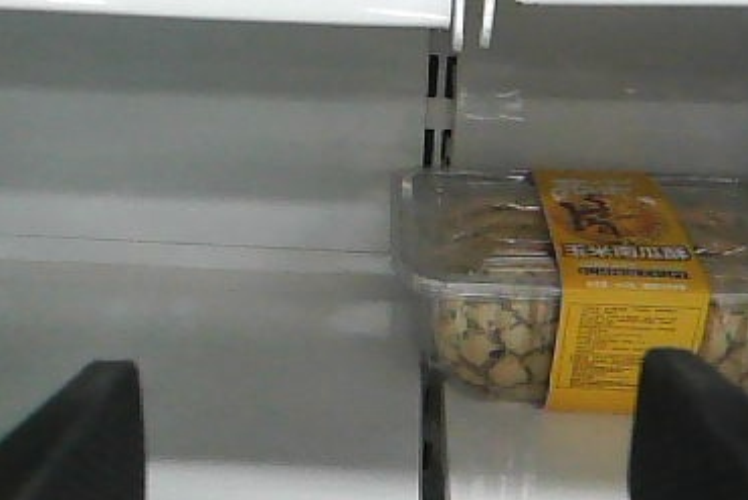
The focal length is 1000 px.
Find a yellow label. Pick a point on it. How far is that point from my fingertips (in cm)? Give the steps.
Where the fingertips would meet: pixel (389, 424), depth ~ 12.0 cm
Yellow label: pixel (635, 282), depth ~ 49.9 cm
Forward = object depth - fingertip depth = 49.9 - 12.0 = 37.9 cm
Right of the fingertips ~ 12.2 cm
Down from the fingertips ~ 2.4 cm
Straight-line distance = sqrt(forward**2 + right**2 + down**2) = sqrt(37.9**2 + 12.2**2 + 2.4**2) = 39.9 cm
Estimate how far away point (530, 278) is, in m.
0.51
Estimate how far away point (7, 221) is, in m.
0.69
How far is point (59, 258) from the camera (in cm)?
69.3
